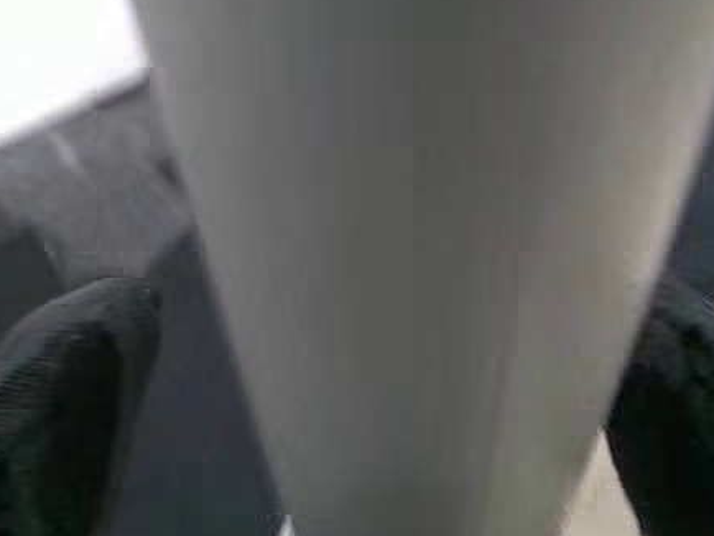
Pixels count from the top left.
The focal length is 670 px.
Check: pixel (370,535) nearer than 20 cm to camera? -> Yes
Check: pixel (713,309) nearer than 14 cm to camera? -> Yes
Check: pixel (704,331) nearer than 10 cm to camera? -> Yes
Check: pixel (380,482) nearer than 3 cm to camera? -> No
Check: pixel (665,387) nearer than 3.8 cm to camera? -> No
